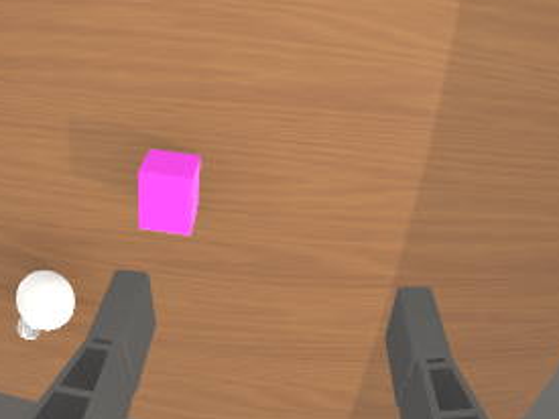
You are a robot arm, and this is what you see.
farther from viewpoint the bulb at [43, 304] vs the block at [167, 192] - The bulb.
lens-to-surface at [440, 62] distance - 19 cm.
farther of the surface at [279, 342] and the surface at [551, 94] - The surface at [279, 342].
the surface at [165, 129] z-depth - 21 cm.
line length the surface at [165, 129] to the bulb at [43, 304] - 11 cm.
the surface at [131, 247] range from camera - 24 cm.
